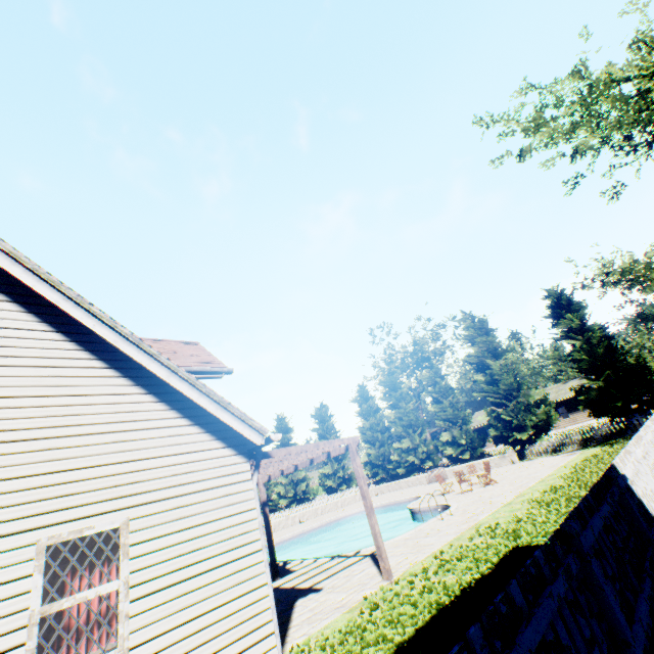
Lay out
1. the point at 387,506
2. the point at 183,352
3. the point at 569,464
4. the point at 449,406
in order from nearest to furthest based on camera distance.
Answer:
the point at 183,352
the point at 569,464
the point at 387,506
the point at 449,406

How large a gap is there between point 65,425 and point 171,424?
1.50 m

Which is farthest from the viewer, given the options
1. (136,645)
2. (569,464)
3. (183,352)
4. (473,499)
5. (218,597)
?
(569,464)

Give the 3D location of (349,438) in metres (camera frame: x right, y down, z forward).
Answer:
(0.61, 2.98, 8.70)

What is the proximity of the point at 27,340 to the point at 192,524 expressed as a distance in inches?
155

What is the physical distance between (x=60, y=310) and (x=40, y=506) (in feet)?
9.47

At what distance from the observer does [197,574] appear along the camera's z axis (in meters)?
5.07

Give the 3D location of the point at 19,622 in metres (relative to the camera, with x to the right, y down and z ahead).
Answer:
(-3.56, 3.43, 3.79)

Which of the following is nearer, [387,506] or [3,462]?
[3,462]

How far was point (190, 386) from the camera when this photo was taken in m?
6.02

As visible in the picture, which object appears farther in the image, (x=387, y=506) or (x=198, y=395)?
(x=387, y=506)

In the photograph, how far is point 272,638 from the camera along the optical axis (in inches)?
208

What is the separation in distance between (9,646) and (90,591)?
77 cm

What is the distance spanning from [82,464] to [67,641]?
6.88 ft

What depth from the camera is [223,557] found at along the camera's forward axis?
17.7 feet

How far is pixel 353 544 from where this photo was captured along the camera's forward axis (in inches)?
941

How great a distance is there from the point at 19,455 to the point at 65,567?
1.67 metres

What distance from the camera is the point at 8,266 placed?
5105 mm

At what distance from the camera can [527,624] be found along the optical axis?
7.04 ft

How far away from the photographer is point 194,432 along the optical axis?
607 cm

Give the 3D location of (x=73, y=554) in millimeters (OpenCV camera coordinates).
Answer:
(-3528, 3159, 4543)

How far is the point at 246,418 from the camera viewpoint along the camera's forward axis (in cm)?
633

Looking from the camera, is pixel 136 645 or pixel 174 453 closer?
pixel 136 645
